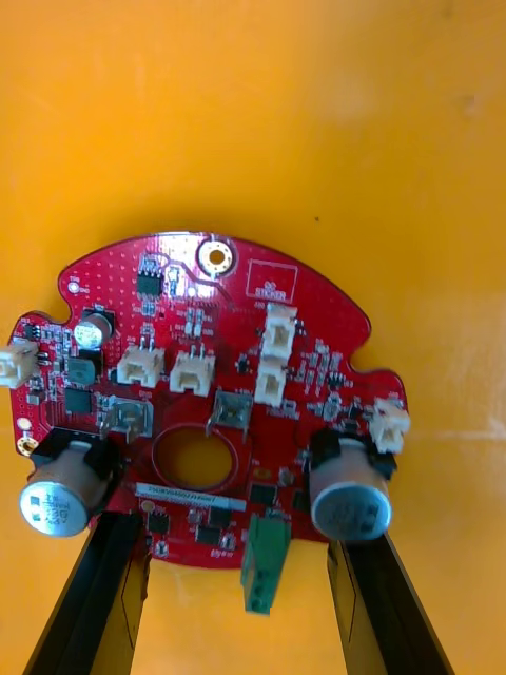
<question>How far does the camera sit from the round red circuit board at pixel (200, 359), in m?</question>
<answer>0.087 m</answer>
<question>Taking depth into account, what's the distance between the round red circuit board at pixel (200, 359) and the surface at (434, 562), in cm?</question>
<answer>8.6 cm</answer>
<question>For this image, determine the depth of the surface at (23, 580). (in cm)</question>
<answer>12.2 cm</answer>
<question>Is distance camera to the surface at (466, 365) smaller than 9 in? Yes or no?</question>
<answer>yes</answer>
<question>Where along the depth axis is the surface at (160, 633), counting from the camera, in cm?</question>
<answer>12.2 cm</answer>
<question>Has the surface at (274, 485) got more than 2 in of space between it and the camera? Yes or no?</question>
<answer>yes</answer>
